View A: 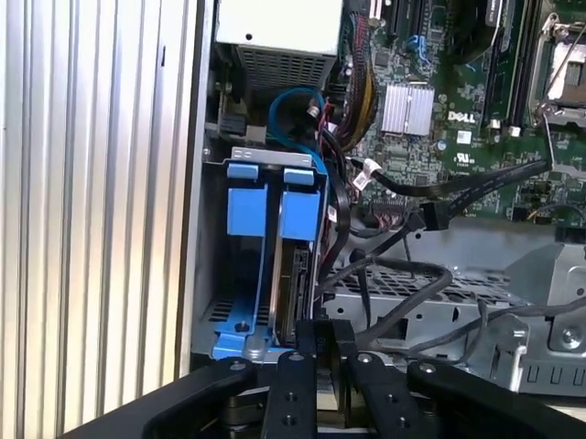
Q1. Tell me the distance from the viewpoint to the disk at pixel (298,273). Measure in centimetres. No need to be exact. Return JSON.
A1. {"value_cm": 21}

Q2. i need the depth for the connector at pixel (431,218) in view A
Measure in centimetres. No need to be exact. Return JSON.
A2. {"value_cm": 17}

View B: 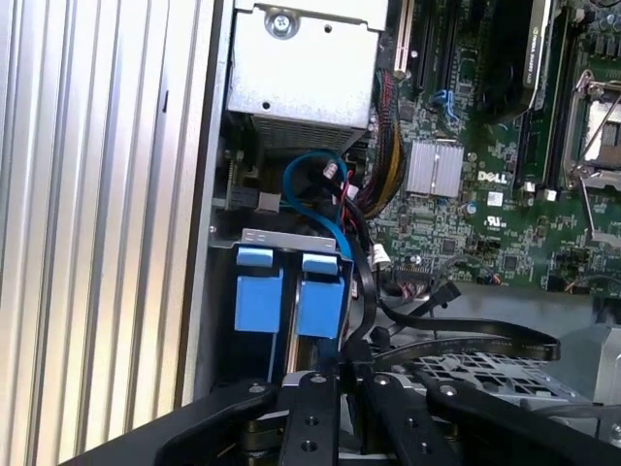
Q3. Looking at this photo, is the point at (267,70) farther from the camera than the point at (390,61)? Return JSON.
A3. {"value": false}

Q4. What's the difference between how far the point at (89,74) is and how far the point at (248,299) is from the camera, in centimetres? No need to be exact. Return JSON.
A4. {"value_cm": 13}

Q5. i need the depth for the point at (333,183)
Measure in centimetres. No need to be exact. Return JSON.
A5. {"value_cm": 24}

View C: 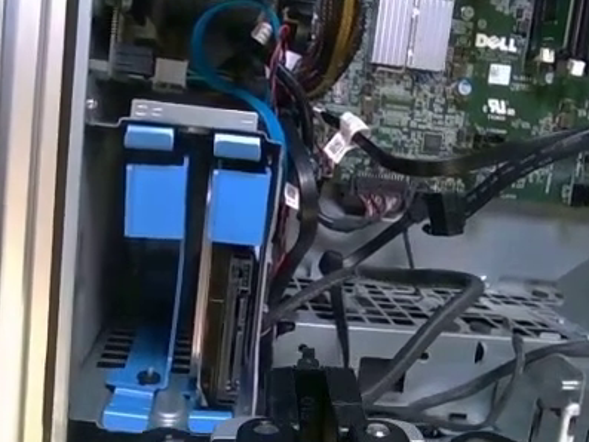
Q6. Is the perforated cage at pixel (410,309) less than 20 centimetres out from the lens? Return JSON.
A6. {"value": false}

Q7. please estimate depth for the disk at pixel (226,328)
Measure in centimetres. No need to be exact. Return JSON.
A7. {"value_cm": 22}

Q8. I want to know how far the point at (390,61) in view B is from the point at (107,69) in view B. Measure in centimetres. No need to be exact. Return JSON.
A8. {"value_cm": 23}

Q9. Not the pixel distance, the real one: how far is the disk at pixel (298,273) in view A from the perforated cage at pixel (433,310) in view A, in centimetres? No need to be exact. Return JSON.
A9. {"value_cm": 13}

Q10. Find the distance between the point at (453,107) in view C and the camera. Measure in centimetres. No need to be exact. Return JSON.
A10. {"value_cm": 35}

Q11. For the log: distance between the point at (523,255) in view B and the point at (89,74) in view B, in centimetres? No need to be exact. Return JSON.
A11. {"value_cm": 40}

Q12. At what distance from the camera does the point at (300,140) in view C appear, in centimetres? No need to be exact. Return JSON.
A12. {"value_cm": 26}

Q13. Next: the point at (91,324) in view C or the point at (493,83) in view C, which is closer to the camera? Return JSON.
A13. {"value": "point at (91,324) in view C"}

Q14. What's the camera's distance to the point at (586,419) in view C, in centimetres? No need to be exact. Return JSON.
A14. {"value_cm": 31}

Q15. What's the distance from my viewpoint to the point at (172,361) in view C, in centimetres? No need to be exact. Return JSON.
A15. {"value_cm": 26}

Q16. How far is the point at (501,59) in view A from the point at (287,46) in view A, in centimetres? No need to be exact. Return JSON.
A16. {"value_cm": 24}

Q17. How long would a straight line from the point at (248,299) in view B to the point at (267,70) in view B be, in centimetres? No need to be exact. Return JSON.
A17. {"value_cm": 10}

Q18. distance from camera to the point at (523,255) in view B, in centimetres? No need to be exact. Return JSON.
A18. {"value_cm": 33}

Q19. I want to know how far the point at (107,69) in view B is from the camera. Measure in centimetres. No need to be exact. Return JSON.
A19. {"value_cm": 31}

